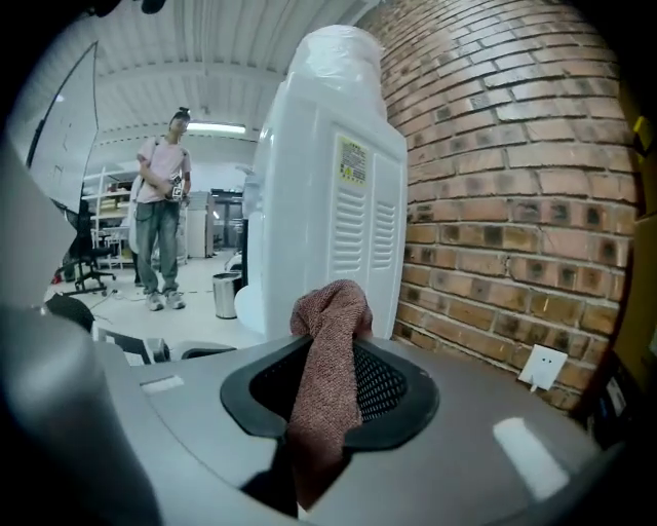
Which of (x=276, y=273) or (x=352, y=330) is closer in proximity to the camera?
(x=352, y=330)

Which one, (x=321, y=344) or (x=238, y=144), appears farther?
(x=238, y=144)

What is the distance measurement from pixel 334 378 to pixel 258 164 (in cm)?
36.0

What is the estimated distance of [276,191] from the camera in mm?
160

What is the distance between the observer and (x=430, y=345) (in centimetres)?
36.5

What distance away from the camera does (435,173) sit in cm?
34.6

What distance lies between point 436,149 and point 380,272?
1.299 feet

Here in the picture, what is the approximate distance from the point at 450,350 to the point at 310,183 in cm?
49.7

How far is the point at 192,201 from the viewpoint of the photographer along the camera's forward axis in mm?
3005

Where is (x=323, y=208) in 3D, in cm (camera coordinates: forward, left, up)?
(19.5, 0.9, 6.6)

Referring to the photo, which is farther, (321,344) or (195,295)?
(195,295)

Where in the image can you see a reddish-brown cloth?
(329, 370)

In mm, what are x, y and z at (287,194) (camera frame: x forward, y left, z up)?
(167, 50, 74)

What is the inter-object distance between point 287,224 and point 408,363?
16.7cm

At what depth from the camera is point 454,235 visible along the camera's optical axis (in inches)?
12.71

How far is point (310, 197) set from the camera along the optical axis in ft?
0.600

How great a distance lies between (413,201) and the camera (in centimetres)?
41.7

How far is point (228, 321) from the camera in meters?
0.954
